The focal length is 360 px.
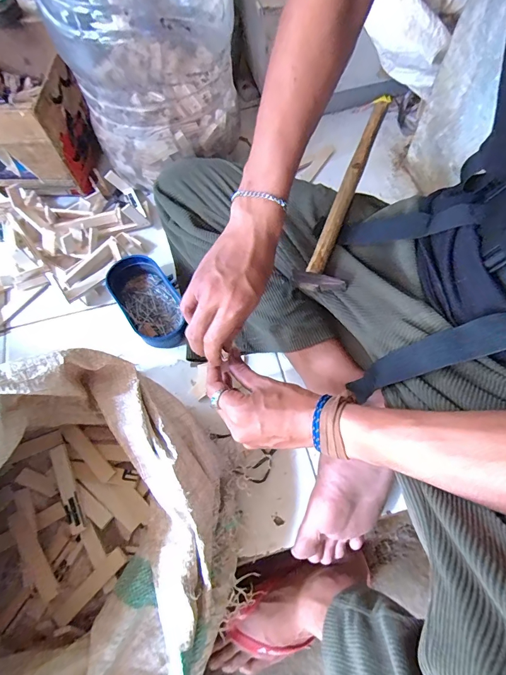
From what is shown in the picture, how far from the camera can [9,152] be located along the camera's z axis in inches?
21.88

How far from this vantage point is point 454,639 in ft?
0.633

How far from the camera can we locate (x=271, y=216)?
360 millimetres

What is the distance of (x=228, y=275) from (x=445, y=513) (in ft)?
0.857

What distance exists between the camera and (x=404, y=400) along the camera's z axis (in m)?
0.358

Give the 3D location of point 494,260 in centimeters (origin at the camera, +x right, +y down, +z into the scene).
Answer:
(21.1, -6.7, 31.1)

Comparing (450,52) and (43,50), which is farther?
(43,50)

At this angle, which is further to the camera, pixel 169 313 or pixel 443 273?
pixel 169 313

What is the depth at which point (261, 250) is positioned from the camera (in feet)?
1.183

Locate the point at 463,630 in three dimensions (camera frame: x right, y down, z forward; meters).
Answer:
(0.114, 0.158, 0.193)

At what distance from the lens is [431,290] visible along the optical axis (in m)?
0.366

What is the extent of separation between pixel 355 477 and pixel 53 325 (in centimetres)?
49.6

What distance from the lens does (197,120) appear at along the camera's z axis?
543mm

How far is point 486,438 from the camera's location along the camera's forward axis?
24.2 centimetres

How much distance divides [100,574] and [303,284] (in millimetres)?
408

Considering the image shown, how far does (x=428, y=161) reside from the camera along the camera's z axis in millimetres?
600

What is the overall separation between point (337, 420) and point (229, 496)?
0.628ft

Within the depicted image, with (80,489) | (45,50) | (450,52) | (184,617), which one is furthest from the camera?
(45,50)

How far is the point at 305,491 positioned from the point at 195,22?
0.712 meters

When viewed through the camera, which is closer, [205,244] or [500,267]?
[500,267]

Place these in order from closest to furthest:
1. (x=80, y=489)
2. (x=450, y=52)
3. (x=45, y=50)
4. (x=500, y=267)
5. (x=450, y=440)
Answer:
(x=450, y=440), (x=500, y=267), (x=80, y=489), (x=450, y=52), (x=45, y=50)

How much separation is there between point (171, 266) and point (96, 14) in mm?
317

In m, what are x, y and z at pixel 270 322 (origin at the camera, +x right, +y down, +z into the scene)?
(0.025, -0.020, 0.489)
